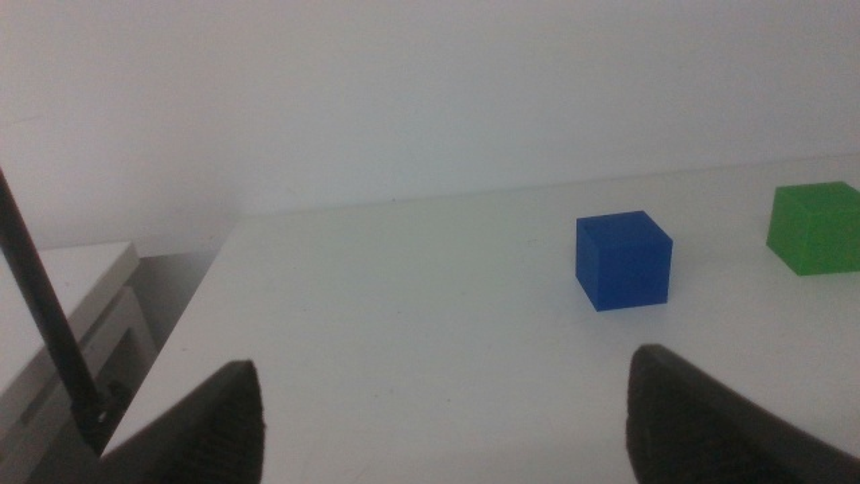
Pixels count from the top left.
Which way, right or left, would I slide the gripper in a photo edit to move it toward the green cube located at column 816, row 227?

Right

When the blue cube located at column 625, row 260 is spotted after the green cube located at column 816, row 227 during a straight side-to-side glance across the photo, toward which side, left or right, is the glance moving?

Left

If the camera turned away from the blue cube located at column 625, row 260 by mistake, from which edge of the view would the blue cube located at column 625, row 260 leave, right or left?

Right

